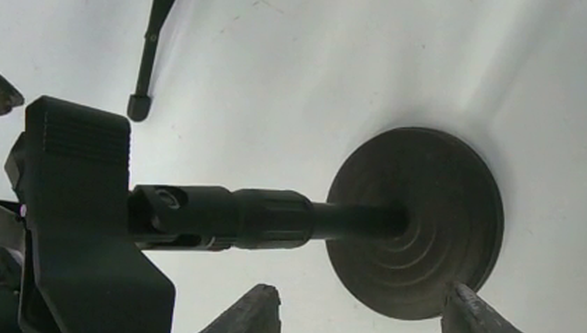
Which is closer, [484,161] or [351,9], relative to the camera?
[484,161]

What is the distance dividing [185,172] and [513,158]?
254 millimetres

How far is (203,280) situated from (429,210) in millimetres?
198

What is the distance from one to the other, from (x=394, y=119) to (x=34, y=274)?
24.6cm

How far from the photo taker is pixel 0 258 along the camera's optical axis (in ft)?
1.97

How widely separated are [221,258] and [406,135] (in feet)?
0.57

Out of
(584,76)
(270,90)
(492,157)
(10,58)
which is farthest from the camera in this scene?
(10,58)

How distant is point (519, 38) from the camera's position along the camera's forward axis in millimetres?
316

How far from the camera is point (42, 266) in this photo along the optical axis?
15.4cm

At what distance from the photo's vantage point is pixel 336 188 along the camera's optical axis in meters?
0.36

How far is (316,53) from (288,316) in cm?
17.4

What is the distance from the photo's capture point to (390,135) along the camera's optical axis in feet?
1.14

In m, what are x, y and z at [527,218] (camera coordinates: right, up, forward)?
(0.123, -0.027, 0.302)

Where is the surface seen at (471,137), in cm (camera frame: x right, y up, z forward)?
(9.9, 1.6, 32.7)

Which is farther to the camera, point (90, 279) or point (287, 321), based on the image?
point (287, 321)

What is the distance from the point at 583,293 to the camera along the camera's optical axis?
0.28 meters

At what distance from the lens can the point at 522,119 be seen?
1.017 feet

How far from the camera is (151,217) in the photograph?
0.623ft

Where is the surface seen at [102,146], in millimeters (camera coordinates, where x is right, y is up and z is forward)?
(-55, 5, 185)

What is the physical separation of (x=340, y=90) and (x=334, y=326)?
14.9cm

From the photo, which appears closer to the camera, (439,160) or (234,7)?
(439,160)

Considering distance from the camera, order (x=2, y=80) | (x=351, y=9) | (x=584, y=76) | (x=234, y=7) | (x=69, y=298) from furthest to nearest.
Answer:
(x=234, y=7) → (x=351, y=9) → (x=584, y=76) → (x=2, y=80) → (x=69, y=298)

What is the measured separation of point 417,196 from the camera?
0.33m
